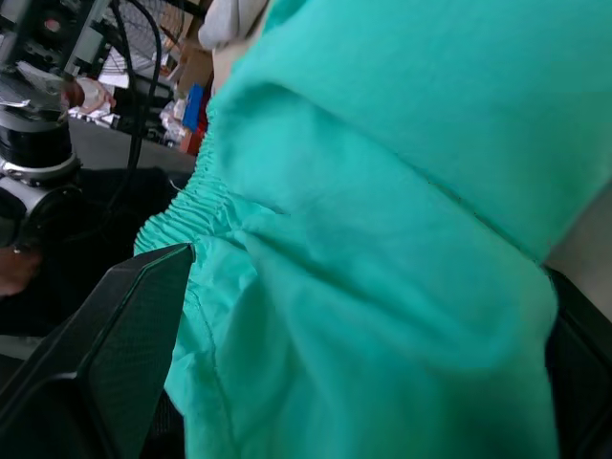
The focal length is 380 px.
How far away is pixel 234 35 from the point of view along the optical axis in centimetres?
36.0

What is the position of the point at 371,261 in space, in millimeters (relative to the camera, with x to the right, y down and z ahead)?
(14, 7, 78)

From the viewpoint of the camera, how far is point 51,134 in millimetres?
288

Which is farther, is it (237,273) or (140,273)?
(237,273)

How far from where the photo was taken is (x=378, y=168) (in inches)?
2.87

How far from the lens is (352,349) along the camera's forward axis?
77 millimetres

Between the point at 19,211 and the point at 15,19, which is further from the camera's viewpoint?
the point at 19,211

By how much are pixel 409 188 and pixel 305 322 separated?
0.127 ft

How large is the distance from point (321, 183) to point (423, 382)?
4.5cm

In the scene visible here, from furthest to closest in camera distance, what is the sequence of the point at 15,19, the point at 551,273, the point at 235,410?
the point at 15,19 > the point at 235,410 > the point at 551,273

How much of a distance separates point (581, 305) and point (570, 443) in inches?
0.95

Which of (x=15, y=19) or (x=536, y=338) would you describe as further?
(x=15, y=19)

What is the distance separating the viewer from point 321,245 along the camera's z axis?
89mm

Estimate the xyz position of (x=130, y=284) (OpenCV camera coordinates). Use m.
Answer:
(-0.033, 0.011, 0.071)

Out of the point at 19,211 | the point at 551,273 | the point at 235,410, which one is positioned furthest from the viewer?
the point at 19,211

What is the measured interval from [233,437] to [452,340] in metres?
0.06

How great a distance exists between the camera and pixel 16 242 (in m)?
0.34

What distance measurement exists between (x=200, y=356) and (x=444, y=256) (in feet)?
0.24

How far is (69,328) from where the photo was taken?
6.3 cm

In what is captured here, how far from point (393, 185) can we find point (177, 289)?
0.06 m

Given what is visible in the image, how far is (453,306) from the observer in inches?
2.61

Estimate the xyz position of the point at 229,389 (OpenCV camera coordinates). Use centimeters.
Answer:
(-1.9, 4.2, 9.5)

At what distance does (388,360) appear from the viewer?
7.2 cm
